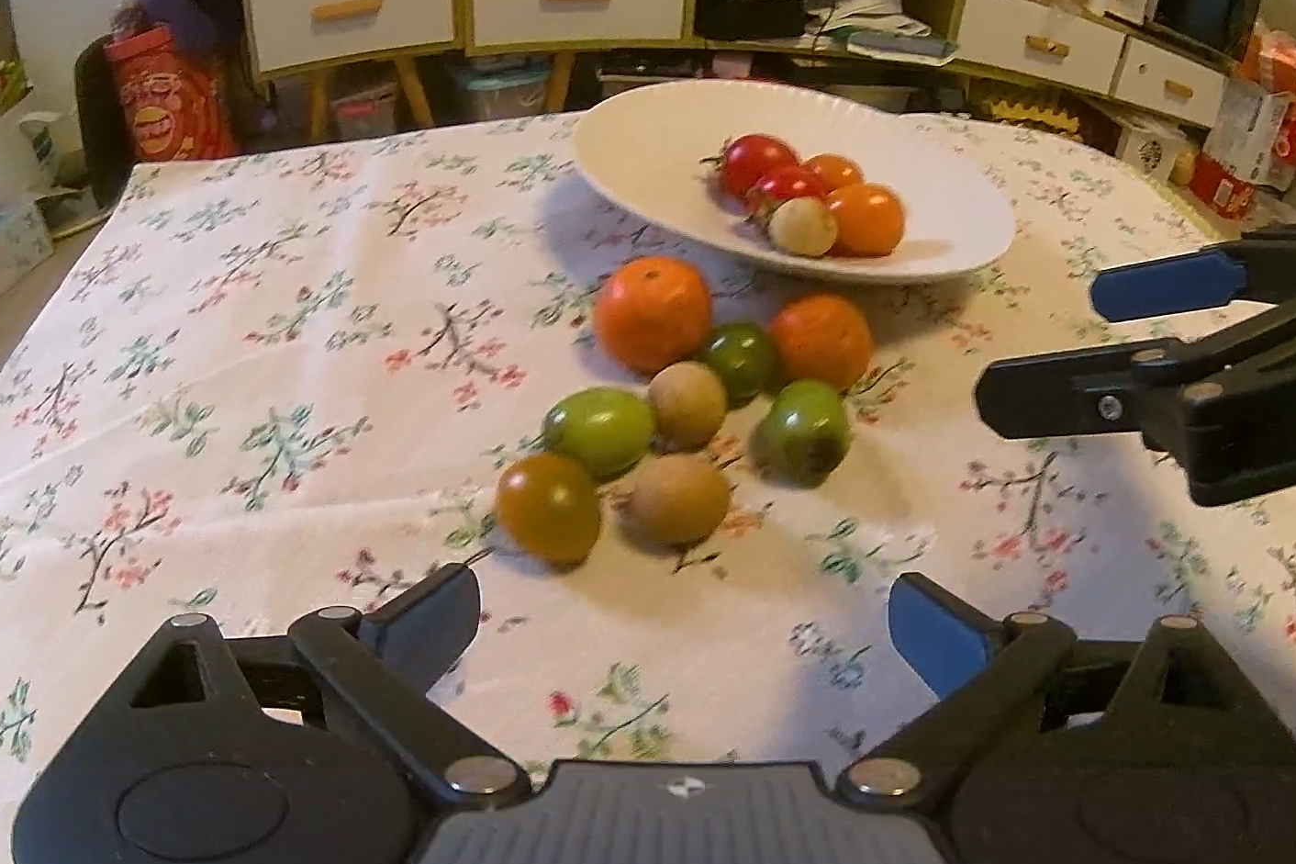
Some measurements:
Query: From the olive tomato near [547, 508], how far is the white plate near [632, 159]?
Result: 7.8 inches
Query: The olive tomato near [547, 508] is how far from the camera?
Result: 7.2 inches
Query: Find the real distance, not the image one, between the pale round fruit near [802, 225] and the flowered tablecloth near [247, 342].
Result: 9.3 inches
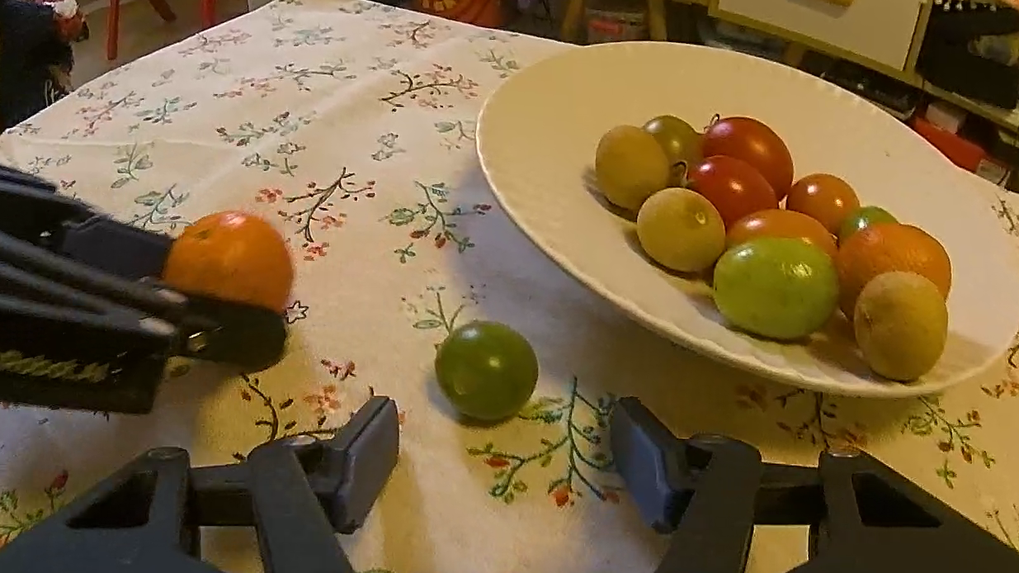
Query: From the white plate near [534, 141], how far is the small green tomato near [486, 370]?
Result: 3.8 inches
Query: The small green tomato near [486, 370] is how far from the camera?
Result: 6.2 inches
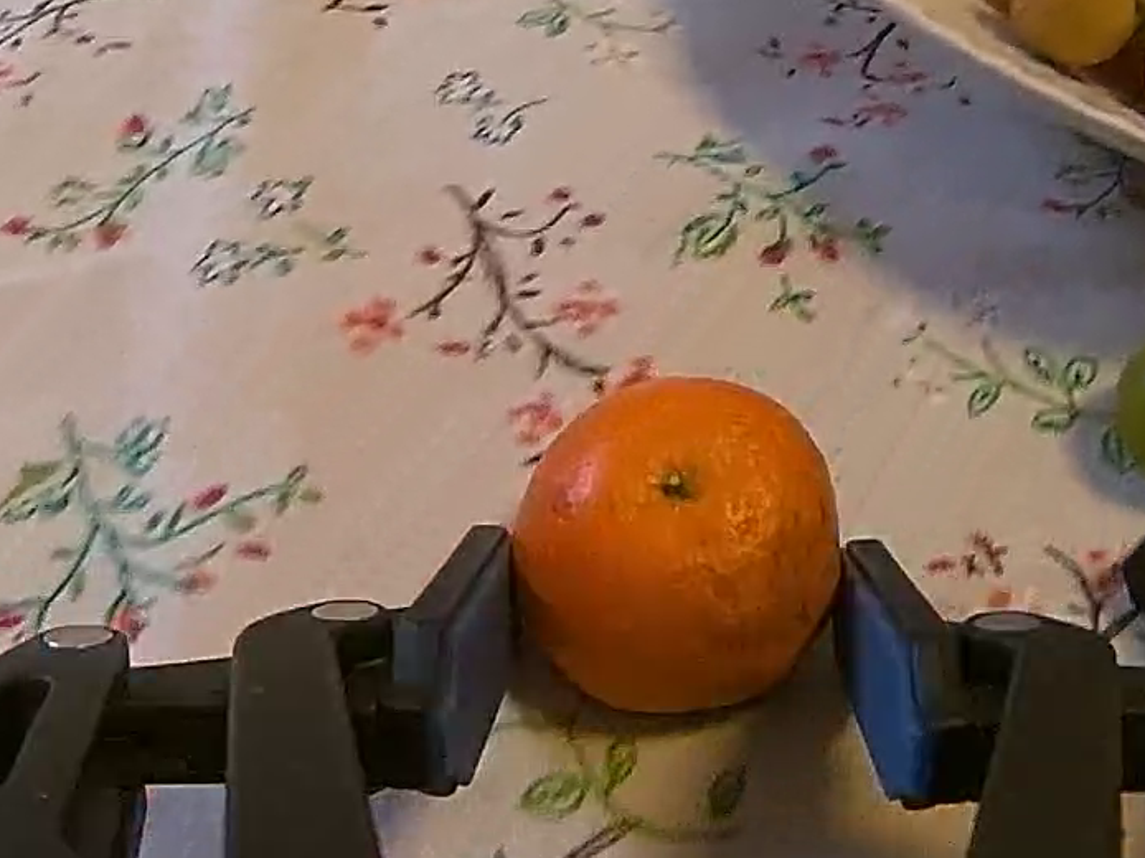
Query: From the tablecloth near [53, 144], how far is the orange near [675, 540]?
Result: 6.4 inches
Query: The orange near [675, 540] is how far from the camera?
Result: 5.3 inches
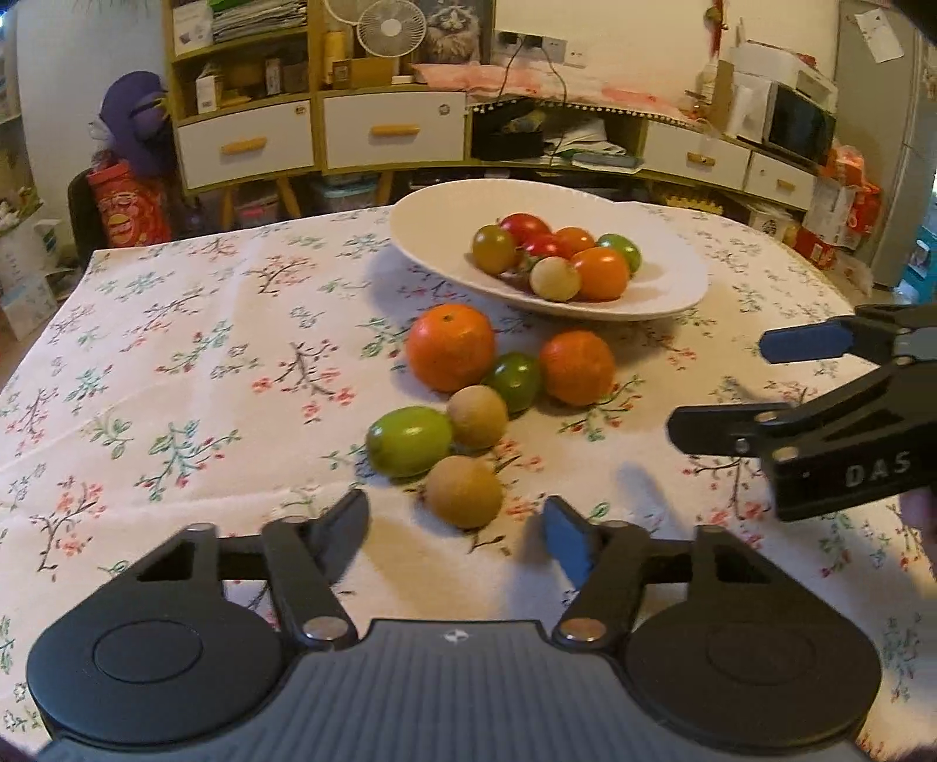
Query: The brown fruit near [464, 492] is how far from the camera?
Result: 5.9 inches
